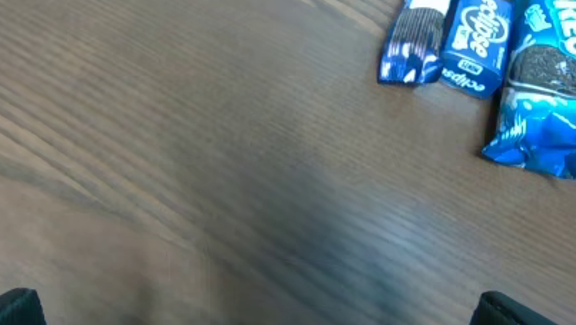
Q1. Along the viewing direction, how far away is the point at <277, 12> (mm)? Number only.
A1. 288

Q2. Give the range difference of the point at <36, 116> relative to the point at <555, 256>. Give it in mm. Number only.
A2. -32

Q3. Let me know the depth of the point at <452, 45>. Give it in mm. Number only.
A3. 275

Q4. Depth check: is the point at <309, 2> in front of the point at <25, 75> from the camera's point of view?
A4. no

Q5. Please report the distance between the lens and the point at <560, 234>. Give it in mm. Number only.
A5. 251

